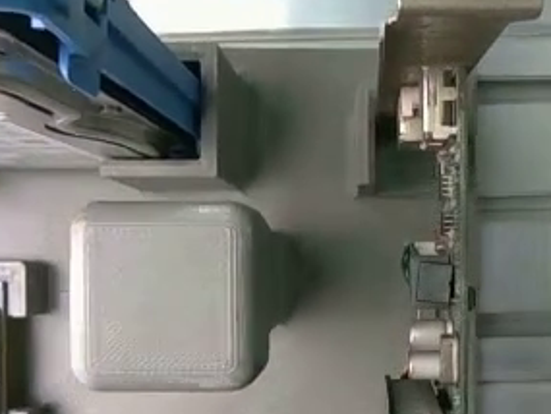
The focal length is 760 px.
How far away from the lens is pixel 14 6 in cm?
11.1

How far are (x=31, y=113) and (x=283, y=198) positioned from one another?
112 millimetres

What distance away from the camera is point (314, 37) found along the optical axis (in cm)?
26.6

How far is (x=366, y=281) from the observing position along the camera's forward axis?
253 mm

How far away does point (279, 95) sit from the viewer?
0.261m

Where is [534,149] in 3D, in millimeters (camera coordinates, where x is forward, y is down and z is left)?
(253, -20, -88)

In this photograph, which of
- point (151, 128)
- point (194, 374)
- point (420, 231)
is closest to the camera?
point (194, 374)

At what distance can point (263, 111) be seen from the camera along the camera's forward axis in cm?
26.1

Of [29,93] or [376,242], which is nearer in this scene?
[29,93]

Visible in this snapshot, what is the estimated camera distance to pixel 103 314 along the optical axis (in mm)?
117

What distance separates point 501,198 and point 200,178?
0.103m

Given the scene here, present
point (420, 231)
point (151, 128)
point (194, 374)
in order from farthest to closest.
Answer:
point (420, 231) > point (151, 128) > point (194, 374)

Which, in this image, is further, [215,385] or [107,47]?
[107,47]

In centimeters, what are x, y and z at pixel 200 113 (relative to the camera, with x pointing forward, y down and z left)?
(22.4, -2.6, 2.1)

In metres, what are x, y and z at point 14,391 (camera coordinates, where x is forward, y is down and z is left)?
(0.257, 0.061, 0.084)

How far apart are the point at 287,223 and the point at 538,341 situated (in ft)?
0.311

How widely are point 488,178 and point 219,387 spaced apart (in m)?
0.165

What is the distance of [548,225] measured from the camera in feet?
0.824

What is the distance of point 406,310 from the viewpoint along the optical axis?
251 mm

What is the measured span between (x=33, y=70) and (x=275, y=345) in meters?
0.145

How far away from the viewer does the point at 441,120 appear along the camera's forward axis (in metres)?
0.146

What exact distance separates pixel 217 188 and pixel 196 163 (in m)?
0.030

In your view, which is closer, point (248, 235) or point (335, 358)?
point (248, 235)
